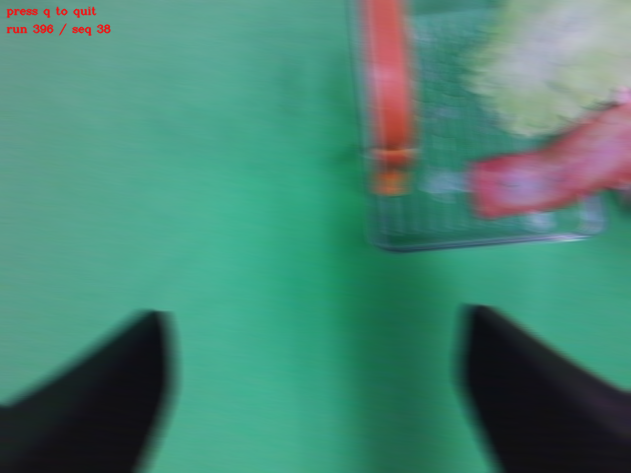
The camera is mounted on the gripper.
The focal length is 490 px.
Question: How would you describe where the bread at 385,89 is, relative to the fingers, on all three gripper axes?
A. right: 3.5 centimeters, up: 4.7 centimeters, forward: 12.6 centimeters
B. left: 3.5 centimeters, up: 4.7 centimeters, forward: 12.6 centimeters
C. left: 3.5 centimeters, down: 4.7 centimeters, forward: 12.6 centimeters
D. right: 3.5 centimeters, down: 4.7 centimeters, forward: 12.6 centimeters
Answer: A. right: 3.5 centimeters, up: 4.7 centimeters, forward: 12.6 centimeters

